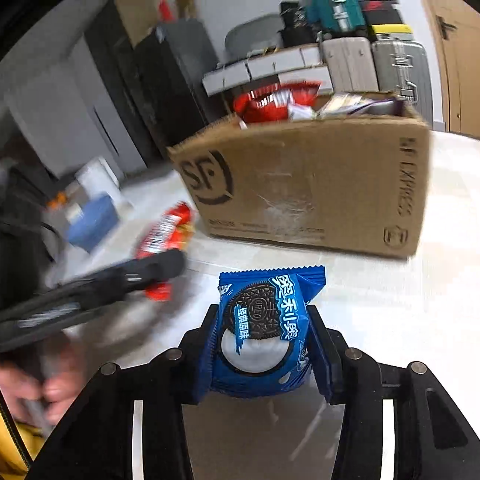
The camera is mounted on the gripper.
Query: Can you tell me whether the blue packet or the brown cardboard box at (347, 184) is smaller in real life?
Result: the blue packet
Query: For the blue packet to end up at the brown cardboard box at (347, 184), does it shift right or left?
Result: right
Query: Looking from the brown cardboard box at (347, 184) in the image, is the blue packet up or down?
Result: down
